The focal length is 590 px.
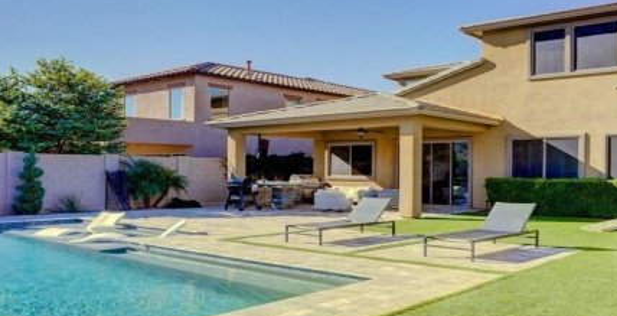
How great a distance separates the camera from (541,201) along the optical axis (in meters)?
17.7

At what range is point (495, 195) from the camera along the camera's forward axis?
734 inches

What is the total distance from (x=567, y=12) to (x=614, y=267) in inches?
446

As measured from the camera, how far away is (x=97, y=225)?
14.8 meters

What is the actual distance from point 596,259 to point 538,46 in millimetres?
11130

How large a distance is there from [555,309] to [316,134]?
19852 mm

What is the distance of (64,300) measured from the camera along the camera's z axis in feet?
30.0

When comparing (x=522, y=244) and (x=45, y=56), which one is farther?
(x=45, y=56)

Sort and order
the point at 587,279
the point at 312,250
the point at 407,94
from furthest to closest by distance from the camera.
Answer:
1. the point at 407,94
2. the point at 312,250
3. the point at 587,279

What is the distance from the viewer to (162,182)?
23.2m

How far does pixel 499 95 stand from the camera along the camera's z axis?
1974 centimetres

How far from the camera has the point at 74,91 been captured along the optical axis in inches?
1088

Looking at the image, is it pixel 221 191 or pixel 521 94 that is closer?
pixel 521 94

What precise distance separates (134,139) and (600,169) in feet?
71.8

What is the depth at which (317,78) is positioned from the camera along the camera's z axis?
40775 millimetres

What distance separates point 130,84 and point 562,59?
24920mm

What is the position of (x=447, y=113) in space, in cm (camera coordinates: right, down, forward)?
(420, -133, 1737)

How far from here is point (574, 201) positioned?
674 inches

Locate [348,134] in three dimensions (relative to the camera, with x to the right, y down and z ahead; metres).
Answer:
(1.71, -0.96, 24.68)

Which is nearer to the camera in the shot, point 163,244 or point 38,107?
point 163,244

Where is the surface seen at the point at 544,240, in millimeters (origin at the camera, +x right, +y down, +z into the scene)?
(5063, 1764, 12172)

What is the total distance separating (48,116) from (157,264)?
1788cm

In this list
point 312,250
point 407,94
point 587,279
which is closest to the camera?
point 587,279
